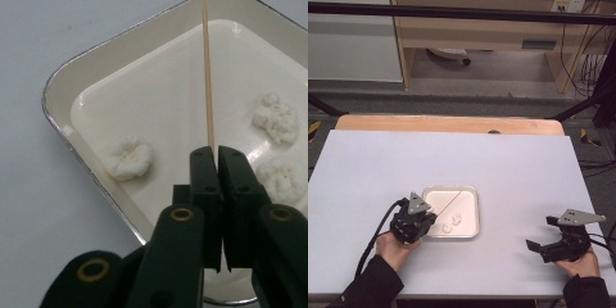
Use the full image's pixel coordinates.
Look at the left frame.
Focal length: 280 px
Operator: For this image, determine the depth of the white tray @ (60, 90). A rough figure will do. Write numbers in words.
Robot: Sixteen centimetres.
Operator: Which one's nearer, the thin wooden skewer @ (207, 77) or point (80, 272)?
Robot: Point (80, 272).
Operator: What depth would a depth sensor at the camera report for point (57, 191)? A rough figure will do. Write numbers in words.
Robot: Fourteen centimetres.
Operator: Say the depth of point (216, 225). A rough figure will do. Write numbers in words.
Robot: Eight centimetres.
